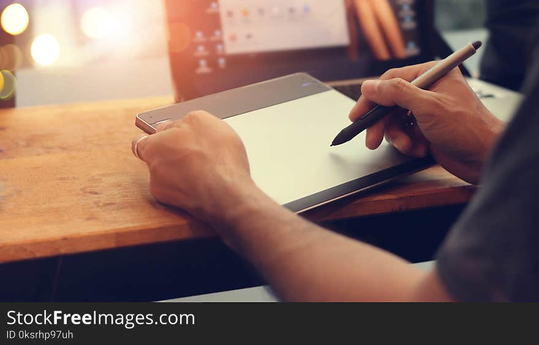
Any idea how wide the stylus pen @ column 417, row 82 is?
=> Approximately 0.011 metres
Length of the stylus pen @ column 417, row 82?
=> Approximately 0.145 metres
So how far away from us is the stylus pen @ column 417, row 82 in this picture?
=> Approximately 0.652 metres
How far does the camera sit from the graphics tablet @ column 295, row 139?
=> Approximately 0.634 metres
